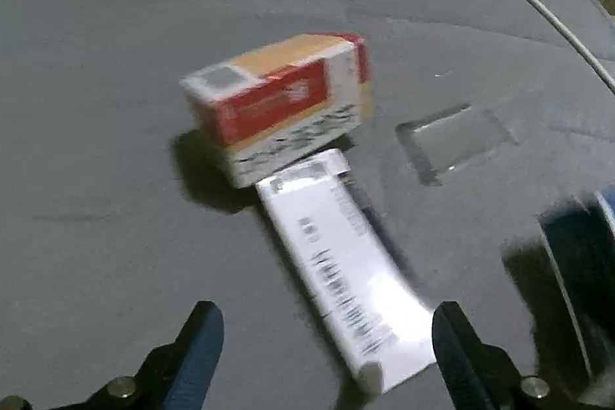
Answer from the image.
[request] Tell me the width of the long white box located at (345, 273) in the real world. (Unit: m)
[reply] 0.040 m
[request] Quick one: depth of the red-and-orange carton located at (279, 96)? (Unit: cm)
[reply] 16.8 cm
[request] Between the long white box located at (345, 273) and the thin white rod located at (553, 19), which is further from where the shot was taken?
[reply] the thin white rod
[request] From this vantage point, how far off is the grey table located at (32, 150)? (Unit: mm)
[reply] 197 mm
